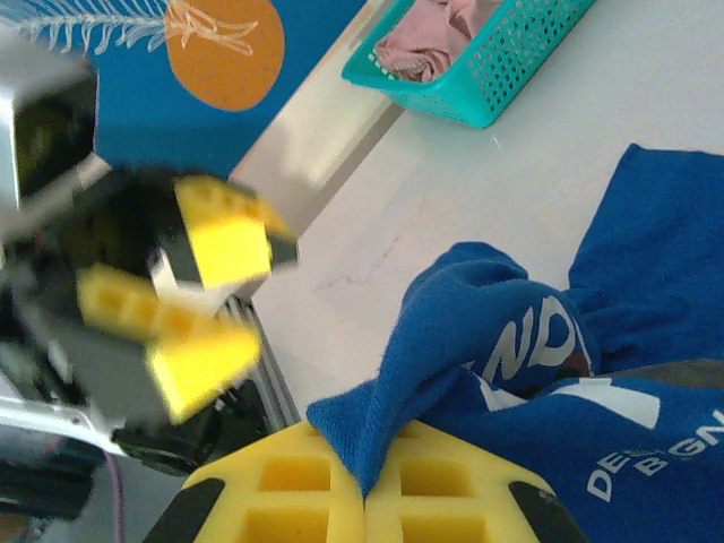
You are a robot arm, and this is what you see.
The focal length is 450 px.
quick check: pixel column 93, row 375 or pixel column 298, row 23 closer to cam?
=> Pretty sure it's pixel column 93, row 375.
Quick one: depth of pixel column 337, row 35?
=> Roughly 64.6 centimeters from the viewpoint.
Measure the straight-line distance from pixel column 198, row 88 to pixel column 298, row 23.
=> Best guess: 16.6 centimeters.
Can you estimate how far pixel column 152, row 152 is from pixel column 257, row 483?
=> The distance is about 64.2 centimeters.
